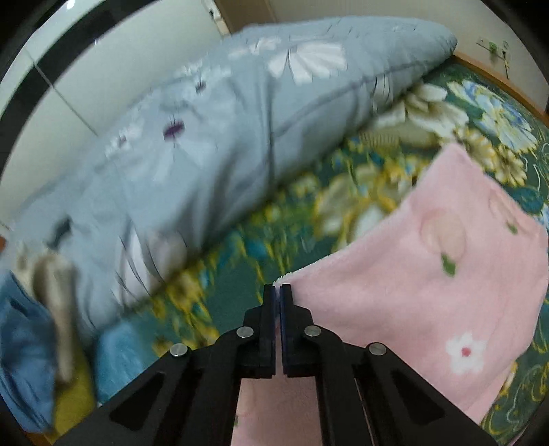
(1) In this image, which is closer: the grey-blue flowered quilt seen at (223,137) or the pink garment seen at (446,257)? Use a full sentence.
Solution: Of the grey-blue flowered quilt seen at (223,137) and the pink garment seen at (446,257), nearest the camera position is the pink garment.
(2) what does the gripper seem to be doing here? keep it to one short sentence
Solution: it seems to be handling a piece of clothing, maybe to fold or move it.
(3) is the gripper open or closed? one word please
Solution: closed
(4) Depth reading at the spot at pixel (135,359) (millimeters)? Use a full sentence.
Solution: From the viewpoint of this photo, the spot at pixel (135,359) is 174 mm away.
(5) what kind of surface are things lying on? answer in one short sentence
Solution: they're on a dark green floral fabric, which looks like a bed cover.
